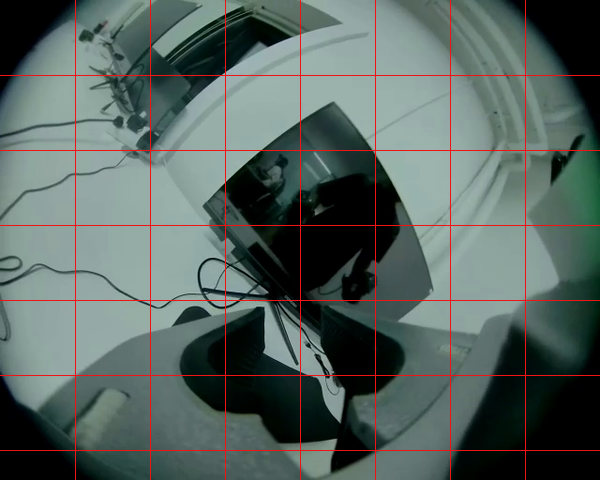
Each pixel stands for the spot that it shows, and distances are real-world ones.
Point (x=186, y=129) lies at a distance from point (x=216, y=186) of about 28.3 cm.
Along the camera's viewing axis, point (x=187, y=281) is 24.5 cm out.
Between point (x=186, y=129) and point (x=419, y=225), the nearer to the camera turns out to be point (x=186, y=129).
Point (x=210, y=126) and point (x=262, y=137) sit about 21.6 cm from each other.
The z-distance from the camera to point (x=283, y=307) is 46.7 cm.
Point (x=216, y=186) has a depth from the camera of 44.6 cm.
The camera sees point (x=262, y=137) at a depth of 42.5 cm.
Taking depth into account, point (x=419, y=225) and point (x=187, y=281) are 86.9 cm apart.
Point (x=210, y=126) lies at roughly 39.9 cm from the camera.
